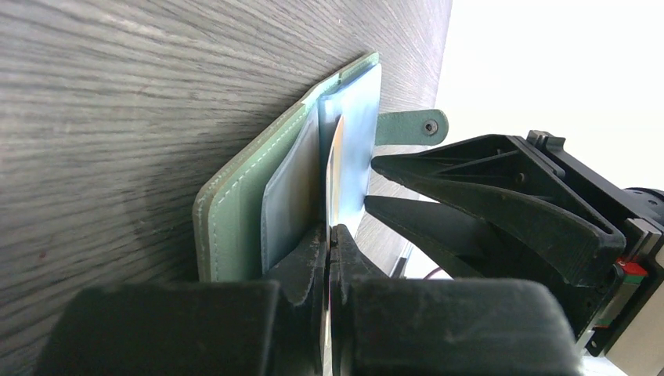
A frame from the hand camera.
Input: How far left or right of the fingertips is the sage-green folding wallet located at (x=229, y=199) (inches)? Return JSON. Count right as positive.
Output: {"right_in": -0.9}
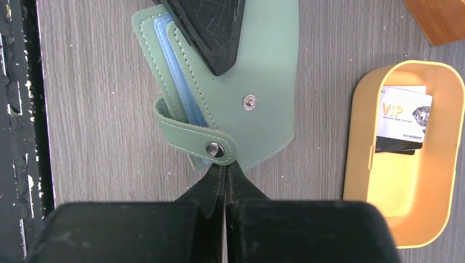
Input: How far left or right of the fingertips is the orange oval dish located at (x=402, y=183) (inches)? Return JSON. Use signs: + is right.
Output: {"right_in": 8.2}
